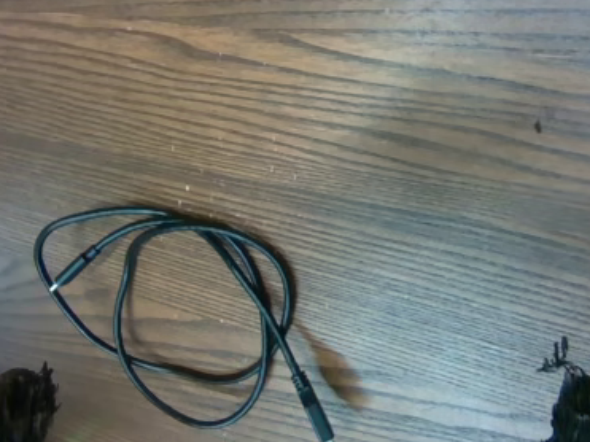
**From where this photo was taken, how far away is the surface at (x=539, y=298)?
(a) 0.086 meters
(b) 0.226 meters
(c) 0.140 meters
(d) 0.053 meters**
(b) 0.226 meters

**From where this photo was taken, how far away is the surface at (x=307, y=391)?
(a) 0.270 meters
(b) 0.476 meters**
(a) 0.270 meters

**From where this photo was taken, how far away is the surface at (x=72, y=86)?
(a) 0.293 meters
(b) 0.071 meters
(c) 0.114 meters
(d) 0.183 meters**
(a) 0.293 meters

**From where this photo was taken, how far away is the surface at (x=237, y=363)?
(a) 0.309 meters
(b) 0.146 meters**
(a) 0.309 meters

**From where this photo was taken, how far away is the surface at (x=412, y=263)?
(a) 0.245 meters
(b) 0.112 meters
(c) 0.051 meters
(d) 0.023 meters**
(a) 0.245 meters

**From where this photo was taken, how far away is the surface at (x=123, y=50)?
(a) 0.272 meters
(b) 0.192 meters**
(a) 0.272 meters

